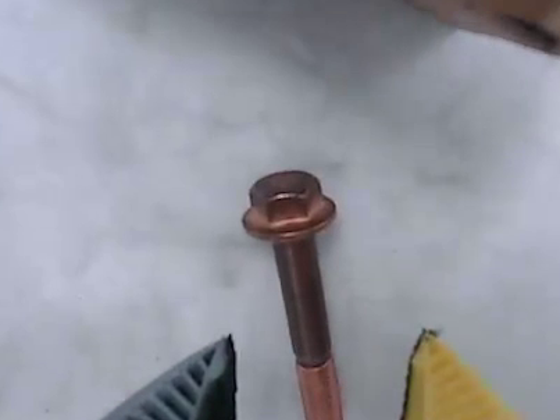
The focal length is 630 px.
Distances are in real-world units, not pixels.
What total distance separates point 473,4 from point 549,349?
96 mm

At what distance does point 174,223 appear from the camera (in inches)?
6.02

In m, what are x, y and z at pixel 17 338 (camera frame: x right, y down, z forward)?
(-0.070, 0.034, 0.166)

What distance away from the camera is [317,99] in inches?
5.58

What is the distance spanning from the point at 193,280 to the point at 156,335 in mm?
20

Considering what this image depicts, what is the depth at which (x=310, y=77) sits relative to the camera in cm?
14.0

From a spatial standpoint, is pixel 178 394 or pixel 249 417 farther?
pixel 249 417

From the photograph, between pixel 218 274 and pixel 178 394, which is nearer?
pixel 178 394

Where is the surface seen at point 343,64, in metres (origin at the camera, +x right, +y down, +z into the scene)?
(0.014, -0.031, 0.139)

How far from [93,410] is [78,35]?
10.0cm

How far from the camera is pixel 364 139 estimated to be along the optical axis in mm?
144

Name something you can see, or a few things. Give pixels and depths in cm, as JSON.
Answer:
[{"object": "copper bolt", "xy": [300, 298], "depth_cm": 14.9}]

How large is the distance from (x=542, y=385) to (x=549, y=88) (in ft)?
0.255

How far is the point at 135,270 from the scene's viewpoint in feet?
0.517

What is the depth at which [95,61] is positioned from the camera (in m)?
0.141

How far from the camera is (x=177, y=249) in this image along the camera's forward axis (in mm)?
155

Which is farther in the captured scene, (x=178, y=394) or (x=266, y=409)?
(x=266, y=409)

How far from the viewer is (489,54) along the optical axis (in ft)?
0.451
